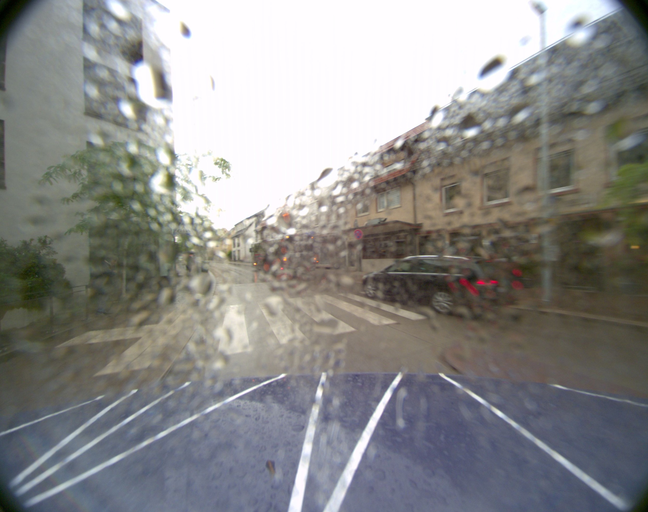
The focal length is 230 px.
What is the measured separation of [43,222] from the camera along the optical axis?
849 cm

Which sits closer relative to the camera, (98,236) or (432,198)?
(98,236)

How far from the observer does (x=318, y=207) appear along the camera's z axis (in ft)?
70.3

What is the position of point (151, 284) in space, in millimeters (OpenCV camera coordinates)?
(-8376, 1257, 10965)

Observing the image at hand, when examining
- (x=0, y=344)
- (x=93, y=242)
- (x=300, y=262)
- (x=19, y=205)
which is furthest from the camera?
(x=300, y=262)

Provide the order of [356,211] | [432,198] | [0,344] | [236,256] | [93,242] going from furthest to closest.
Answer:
[236,256], [356,211], [432,198], [93,242], [0,344]

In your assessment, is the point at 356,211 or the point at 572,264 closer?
the point at 572,264

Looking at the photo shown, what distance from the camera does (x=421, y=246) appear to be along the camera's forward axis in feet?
44.2

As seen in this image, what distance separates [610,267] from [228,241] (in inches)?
2558

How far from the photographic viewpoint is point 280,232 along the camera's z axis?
3067cm

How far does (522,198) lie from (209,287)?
15529mm

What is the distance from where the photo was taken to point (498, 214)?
1027 centimetres

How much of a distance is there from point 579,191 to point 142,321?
1478 cm

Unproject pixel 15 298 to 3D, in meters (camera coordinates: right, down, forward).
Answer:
(-7.00, 0.90, 5.15)

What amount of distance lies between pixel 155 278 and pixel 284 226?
19.5 metres

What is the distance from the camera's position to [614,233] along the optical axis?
748 centimetres

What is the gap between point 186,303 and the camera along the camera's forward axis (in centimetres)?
869

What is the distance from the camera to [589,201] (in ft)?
26.4

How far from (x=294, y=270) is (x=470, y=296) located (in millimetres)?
12221

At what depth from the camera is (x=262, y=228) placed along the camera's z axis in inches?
1452

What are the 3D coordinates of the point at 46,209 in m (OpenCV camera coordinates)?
(-10.46, -1.84, 8.53)

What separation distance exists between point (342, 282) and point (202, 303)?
7.60 meters

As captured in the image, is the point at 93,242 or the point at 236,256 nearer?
the point at 93,242
